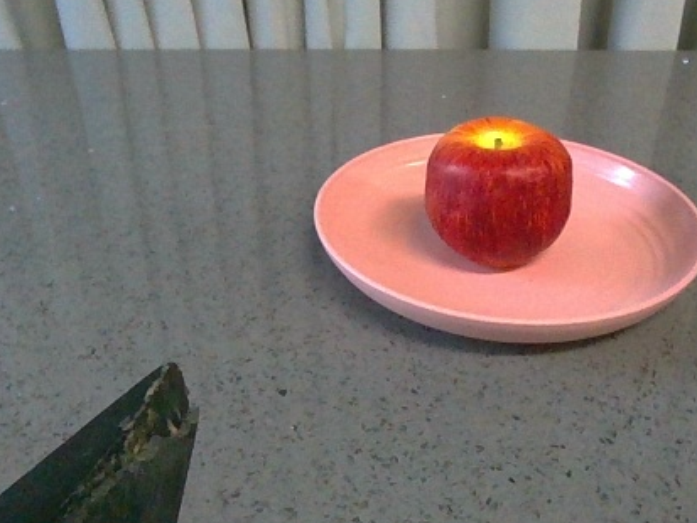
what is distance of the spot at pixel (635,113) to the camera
532 millimeters

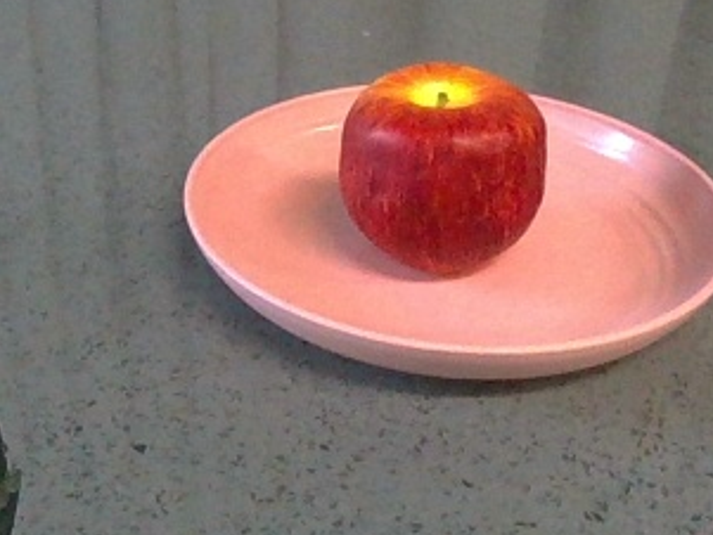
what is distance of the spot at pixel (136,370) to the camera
295 millimeters

